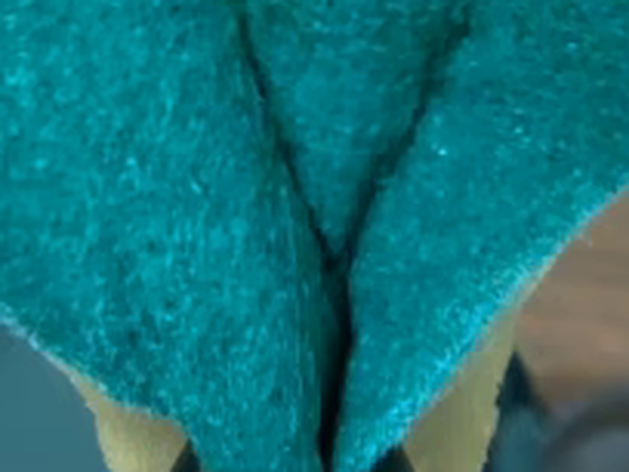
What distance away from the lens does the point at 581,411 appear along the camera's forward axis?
1.041 feet

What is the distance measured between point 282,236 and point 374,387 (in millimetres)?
14

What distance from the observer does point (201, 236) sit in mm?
81

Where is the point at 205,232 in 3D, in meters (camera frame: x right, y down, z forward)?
(-0.009, 0.000, 0.081)

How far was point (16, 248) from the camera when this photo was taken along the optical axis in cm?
8.2

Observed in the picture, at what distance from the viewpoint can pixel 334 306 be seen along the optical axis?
0.085 m

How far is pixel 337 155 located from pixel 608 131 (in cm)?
2.2

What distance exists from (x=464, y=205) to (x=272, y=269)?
0.016m

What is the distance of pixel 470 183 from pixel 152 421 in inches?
1.28

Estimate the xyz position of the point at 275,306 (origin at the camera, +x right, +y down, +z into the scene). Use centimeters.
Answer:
(-0.3, 0.5, 8.2)

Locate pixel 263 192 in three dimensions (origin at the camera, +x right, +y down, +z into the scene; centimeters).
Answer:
(-0.4, -0.4, 8.2)

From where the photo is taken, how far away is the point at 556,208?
78 mm

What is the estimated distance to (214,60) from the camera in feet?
0.262

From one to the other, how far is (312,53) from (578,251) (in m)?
0.284

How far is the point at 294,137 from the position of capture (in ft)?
0.270

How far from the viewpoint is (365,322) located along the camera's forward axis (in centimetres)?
8.4

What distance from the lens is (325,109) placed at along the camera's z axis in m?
0.081
